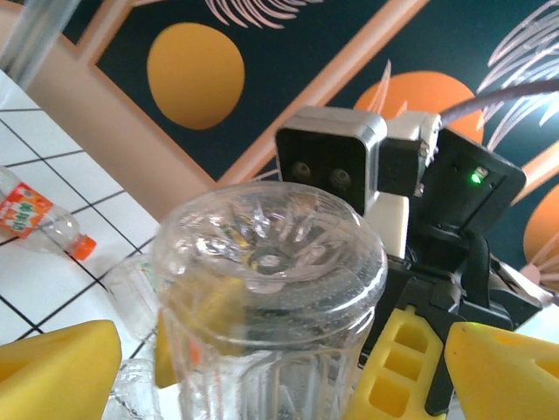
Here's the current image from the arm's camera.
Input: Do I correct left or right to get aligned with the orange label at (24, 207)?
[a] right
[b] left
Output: b
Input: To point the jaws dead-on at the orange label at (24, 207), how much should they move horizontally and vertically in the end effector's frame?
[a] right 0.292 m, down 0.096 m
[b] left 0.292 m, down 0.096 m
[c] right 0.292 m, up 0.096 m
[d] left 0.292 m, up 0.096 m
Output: b
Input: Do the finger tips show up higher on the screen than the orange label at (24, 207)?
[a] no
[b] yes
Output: a
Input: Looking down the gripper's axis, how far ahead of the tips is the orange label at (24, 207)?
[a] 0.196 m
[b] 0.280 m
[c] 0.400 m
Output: b
